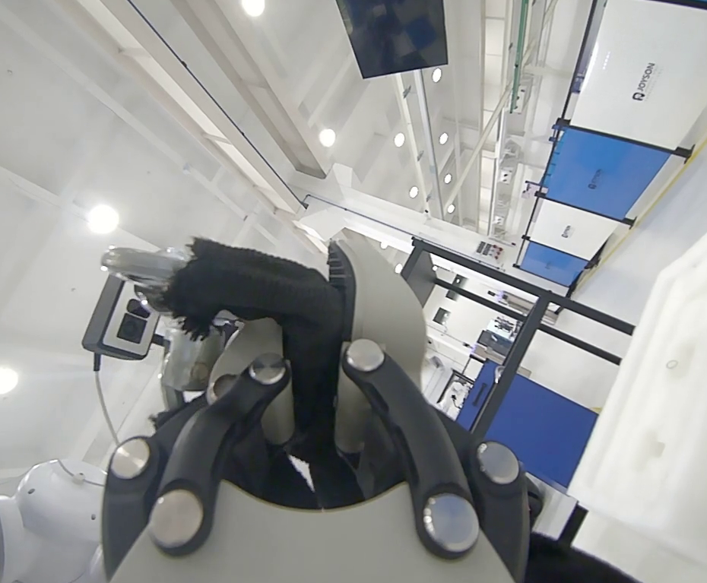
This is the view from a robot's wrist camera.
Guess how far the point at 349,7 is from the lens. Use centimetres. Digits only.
299
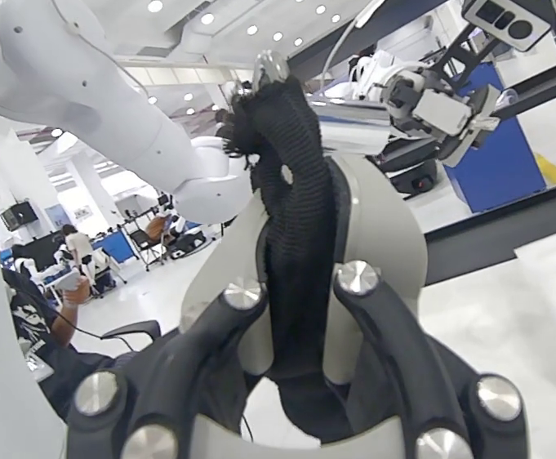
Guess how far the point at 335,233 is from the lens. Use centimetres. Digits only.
10
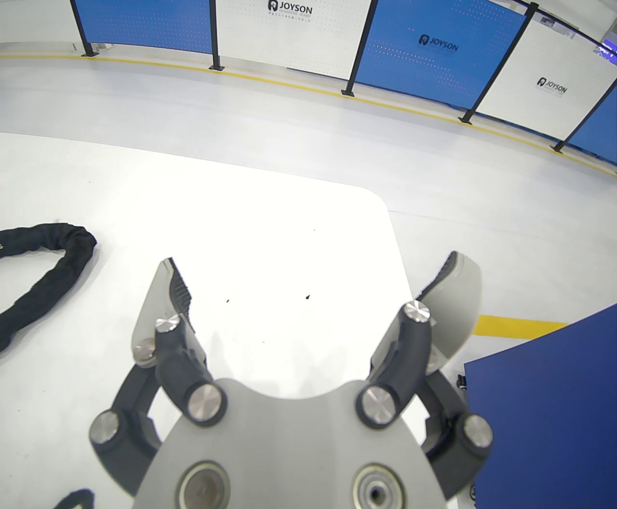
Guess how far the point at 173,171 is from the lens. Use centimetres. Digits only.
38
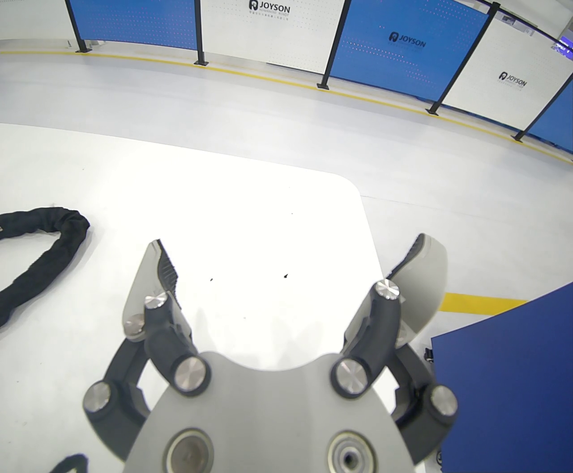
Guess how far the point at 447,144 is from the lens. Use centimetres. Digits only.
204
